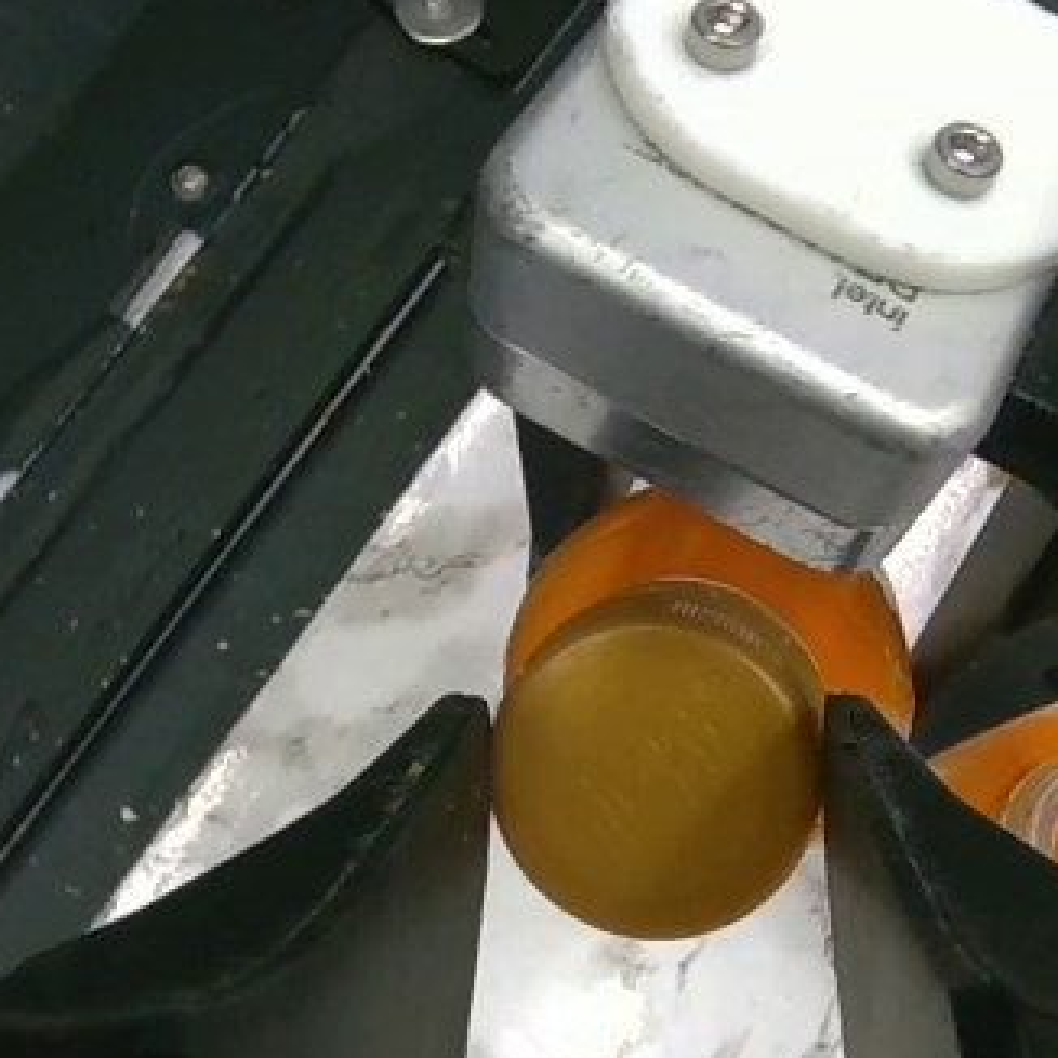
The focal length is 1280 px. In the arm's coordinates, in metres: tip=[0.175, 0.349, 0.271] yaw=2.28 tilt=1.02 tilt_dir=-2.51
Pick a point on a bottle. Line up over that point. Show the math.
Bottle: at (676, 653)
Spot straight below the gripper: (657, 730)
Gap right in the picture ≈ 0.002 m
Gap up in the picture ≈ 0.009 m
Picture right, in the arm's axes = (cos(yaw), sin(yaw)) = (cos(2.28), sin(2.28)) = (-0.651, 0.759)
Picture up, in the arm's axes = (-sin(yaw), cos(yaw)) = (-0.759, -0.651)
Move = gap right * picture right + gap up * picture up = 0.002 * (-0.651, 0.759) + 0.009 * (-0.759, -0.651) = (-0.008, -0.004) m
Goal = tip + move = (0.175, 0.349) + (-0.008, -0.004) = (0.167, 0.345) m
Distance to move = sqrt((-0.008)^2 + (-0.004)^2) = 0.009 m
Lined up before moving (within 0.02 m)? 0.009 < 0.02, so yes
